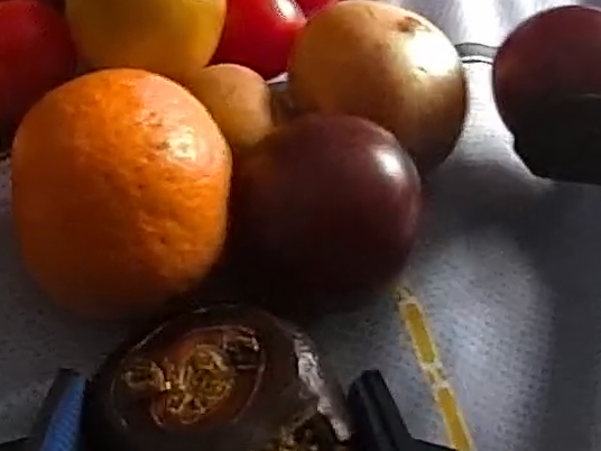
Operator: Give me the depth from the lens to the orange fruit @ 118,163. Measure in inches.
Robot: about 4.4 inches
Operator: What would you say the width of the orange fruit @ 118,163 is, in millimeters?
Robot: about 38 millimeters
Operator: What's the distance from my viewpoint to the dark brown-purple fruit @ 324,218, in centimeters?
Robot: about 12.4 centimeters
